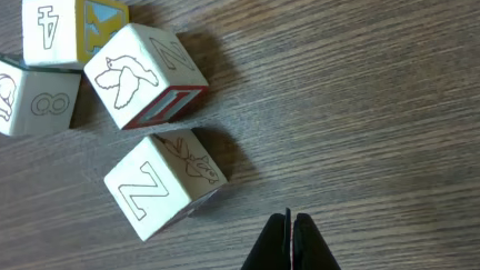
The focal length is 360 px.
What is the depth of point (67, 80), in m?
0.173
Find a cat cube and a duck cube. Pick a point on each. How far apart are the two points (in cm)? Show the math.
Cat cube: at (20, 93), depth ≈ 15.4 cm
Duck cube: at (150, 76), depth ≈ 13.3 cm
Difference in the image plane ≈ 6.5 cm
Depth difference = 15.4 − 13.3 = 2.1 cm
Straight-line distance = √(difference in the image plane² + depth difference²) = √(6.5² + 2.1²) = 6.8 cm
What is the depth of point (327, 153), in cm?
14.4
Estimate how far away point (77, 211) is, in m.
0.185
